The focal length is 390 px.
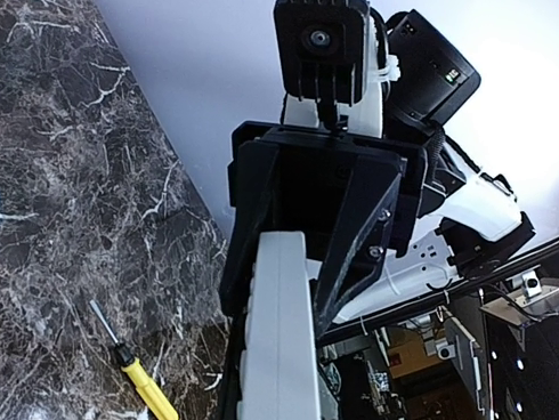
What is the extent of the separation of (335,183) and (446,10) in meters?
0.586

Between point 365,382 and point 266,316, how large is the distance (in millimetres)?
3623

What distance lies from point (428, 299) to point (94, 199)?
0.716 meters

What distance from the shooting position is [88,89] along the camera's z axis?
43.3cm

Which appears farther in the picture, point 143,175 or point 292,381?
point 143,175

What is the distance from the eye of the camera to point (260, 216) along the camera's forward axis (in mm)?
158

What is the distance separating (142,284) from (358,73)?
34.1 centimetres

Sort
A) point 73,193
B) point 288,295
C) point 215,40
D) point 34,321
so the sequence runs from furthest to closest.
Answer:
point 215,40 > point 73,193 > point 34,321 > point 288,295

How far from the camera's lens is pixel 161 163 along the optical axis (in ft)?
1.858

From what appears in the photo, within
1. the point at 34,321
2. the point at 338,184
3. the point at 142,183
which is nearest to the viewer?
the point at 338,184

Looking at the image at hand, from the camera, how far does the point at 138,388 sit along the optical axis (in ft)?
1.040

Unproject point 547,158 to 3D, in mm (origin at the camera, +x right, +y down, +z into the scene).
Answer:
(561, -115, 686)

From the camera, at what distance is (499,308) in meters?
0.778

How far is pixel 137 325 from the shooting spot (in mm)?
367

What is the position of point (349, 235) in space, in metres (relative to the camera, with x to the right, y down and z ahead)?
(0.027, 0.010, 0.148)

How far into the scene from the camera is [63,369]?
0.828 feet

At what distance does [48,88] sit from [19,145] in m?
0.097

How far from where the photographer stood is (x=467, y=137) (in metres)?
0.682

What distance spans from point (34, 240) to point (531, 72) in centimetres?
81.7

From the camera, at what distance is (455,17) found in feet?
1.927

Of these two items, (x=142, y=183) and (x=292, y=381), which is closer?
(x=292, y=381)

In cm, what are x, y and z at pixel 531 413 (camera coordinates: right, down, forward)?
(351.6, 276.1, 413.0)
